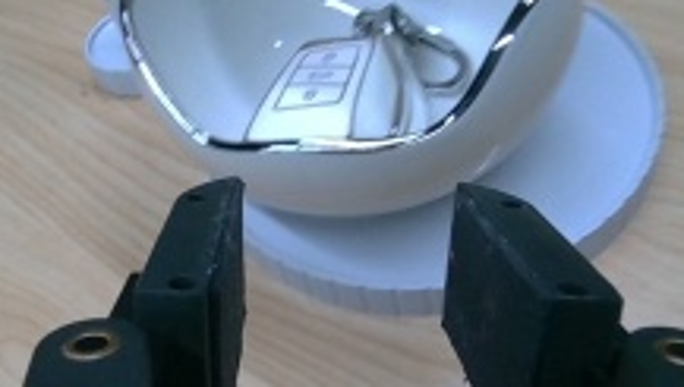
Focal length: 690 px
Looking at this photo, what's the depth of the point at [657, 114]? Answer in centimetres. No need to be exact.
roughly 24 cm
Determine whether the point at [168, 338] or the point at [644, 39] is closer to the camera.
the point at [168, 338]
quick q: the point at [436, 303] under 50 cm from the cam?
yes
